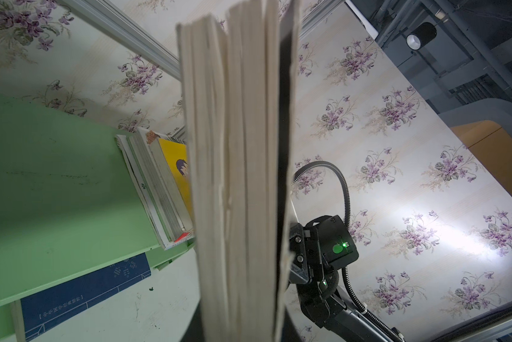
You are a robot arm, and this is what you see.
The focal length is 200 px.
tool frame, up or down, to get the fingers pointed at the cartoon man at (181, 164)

Down.

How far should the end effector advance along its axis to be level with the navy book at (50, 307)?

0.085 m.

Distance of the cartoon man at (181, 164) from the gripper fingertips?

0.268 m.

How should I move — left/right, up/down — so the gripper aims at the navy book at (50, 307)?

Left by 0.238 m, down by 0.181 m.

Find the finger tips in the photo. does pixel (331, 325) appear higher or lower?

Lower.

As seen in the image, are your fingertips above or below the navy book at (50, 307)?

Above.

